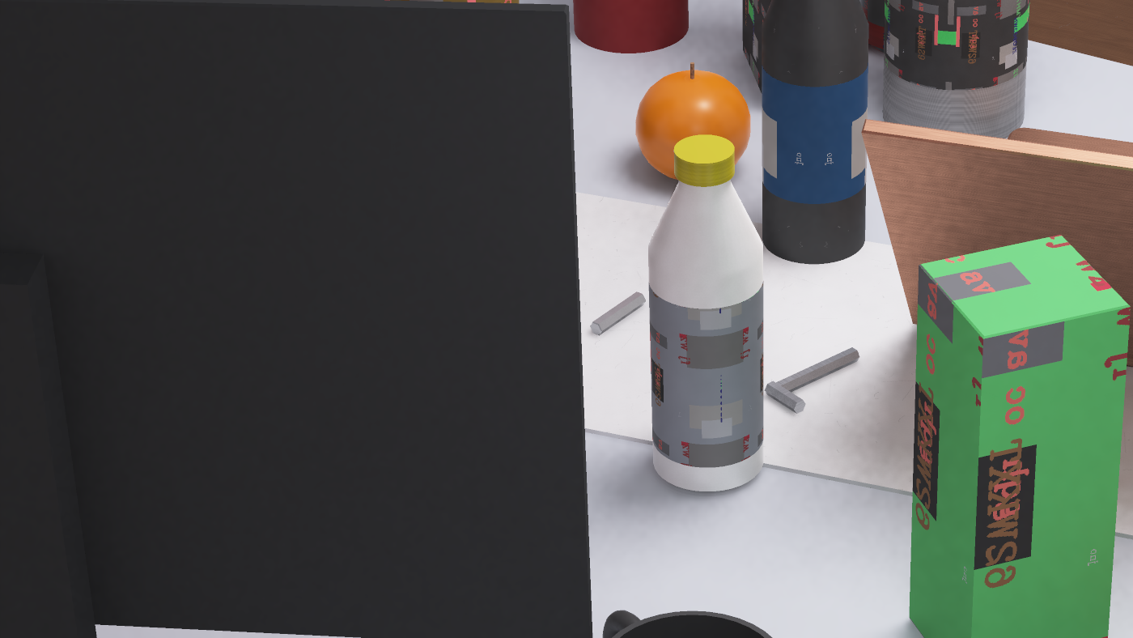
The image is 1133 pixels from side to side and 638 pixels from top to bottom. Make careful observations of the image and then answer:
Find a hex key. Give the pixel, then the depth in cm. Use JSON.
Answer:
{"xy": [808, 377], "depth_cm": 172.3}

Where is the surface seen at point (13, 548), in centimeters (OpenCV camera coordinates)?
(-23.9, 9.9, 137.4)

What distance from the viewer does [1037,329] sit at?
4.585ft

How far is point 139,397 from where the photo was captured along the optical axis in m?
1.356

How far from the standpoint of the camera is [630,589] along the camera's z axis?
157.9cm

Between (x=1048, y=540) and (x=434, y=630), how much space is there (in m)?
0.288

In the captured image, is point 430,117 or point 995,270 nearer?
point 430,117

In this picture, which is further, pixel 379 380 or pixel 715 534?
pixel 715 534

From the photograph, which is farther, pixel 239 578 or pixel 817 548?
pixel 817 548

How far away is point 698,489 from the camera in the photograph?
1644 millimetres

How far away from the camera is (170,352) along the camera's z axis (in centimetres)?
134.2

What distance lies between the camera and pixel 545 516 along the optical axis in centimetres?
136.2

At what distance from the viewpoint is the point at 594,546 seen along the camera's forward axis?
161.0 cm

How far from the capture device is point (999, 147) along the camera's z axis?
1.560 metres

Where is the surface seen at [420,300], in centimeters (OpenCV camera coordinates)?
(-6.0, -0.8, 131.3)

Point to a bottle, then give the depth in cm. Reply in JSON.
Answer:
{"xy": [706, 326], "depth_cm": 159.1}

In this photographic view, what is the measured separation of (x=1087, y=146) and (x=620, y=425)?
0.394 meters

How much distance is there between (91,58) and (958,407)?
1.396ft

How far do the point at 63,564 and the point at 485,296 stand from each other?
0.227m
